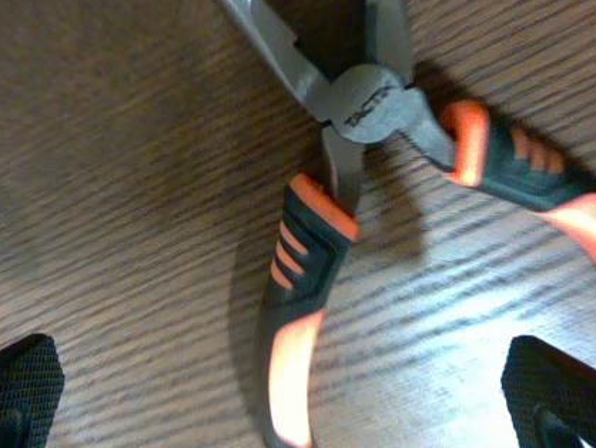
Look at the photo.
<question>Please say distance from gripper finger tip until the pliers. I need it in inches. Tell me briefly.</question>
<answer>Straight-line range from the fingertips to the pliers: 2 inches.</answer>
